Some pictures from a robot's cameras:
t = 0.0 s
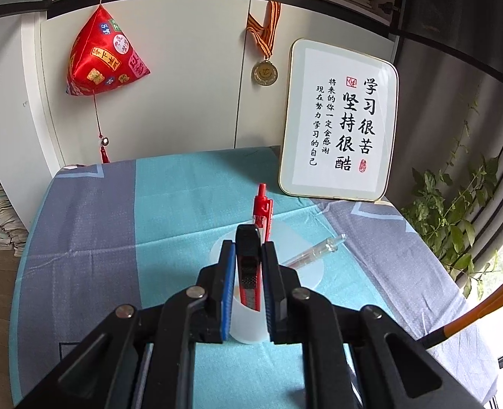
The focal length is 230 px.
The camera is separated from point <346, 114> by 312 mm.
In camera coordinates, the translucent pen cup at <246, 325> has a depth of 150 mm.
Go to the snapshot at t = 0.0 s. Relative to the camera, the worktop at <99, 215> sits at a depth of 269 mm.
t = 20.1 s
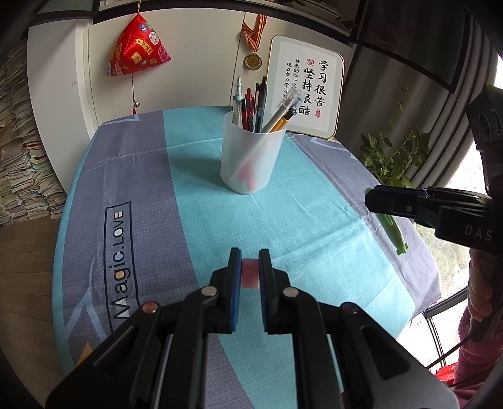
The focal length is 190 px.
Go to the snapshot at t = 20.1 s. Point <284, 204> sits 266 mm from the camera.
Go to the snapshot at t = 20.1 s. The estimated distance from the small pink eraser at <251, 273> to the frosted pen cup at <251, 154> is 142 mm.
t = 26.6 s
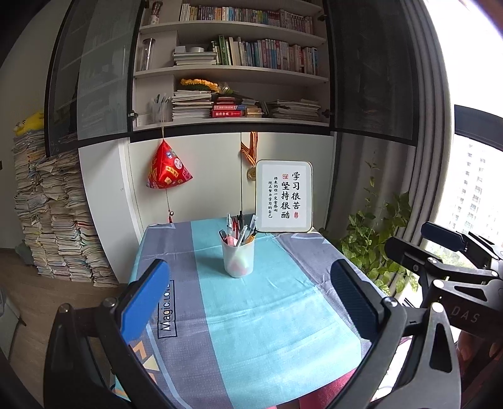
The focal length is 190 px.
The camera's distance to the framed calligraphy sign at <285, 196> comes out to 638 mm.
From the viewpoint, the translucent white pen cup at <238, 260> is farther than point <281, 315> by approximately 85 mm.
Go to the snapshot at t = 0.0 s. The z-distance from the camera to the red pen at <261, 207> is 162 mm.
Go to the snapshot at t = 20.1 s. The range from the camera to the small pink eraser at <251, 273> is 115 mm.
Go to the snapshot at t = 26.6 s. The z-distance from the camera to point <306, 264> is 486 mm.
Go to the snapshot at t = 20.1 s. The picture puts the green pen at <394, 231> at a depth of 129 mm.
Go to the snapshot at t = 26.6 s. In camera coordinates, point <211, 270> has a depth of 464 mm.
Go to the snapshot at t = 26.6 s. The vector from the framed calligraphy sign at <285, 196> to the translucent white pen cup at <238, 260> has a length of 298 mm.
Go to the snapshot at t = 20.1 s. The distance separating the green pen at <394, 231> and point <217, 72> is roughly 690 mm.
